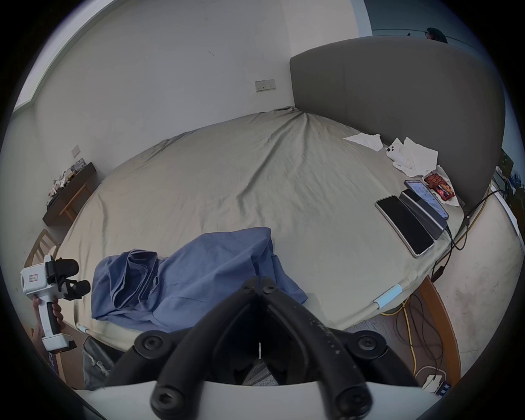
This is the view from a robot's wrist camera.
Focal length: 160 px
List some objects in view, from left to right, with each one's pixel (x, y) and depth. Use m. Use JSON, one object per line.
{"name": "white wall socket", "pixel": [267, 84], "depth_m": 1.071}
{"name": "white tissue paper", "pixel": [374, 142], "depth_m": 0.500}

